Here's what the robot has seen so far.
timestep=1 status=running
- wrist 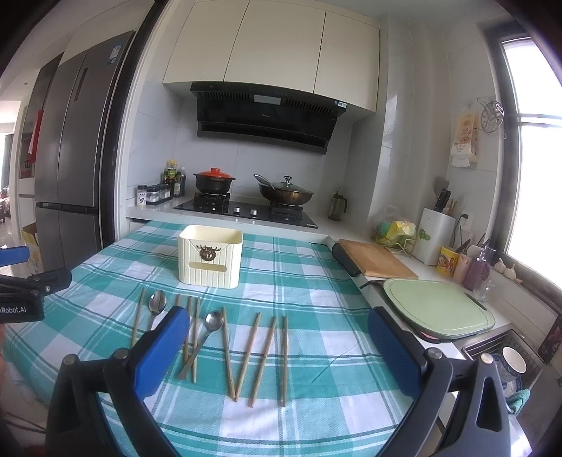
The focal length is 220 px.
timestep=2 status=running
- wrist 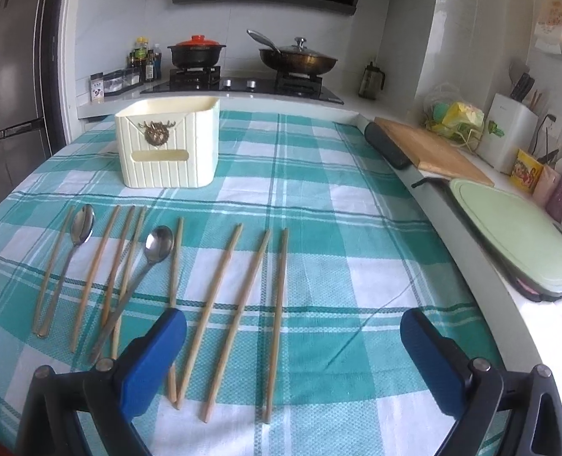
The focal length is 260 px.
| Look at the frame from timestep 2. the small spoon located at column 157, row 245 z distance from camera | 27 cm |
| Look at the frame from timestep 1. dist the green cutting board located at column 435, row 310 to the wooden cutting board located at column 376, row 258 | 32 cm |
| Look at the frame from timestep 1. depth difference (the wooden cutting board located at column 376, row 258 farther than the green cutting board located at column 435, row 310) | 29 cm |
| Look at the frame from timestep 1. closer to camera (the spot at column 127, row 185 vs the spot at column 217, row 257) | the spot at column 217, row 257 |
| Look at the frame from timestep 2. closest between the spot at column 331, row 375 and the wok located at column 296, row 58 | the spot at column 331, row 375 |
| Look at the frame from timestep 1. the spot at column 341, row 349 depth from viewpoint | 39 cm |
